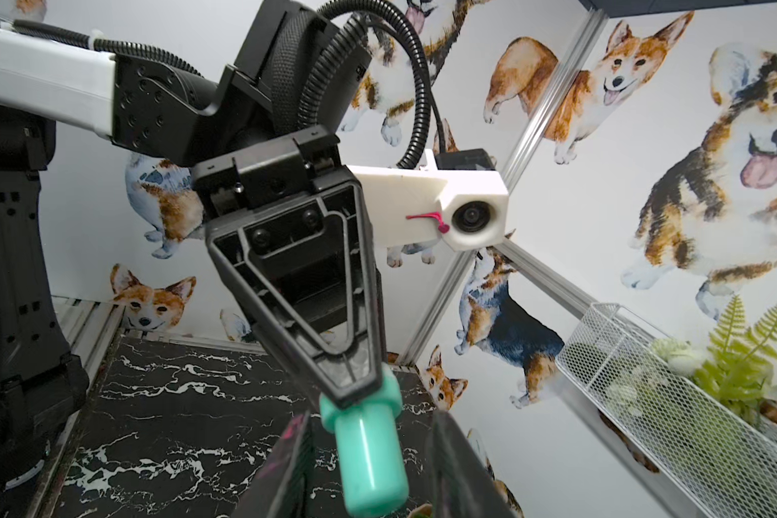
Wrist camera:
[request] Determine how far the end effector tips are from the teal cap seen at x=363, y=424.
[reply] 0.5 centimetres
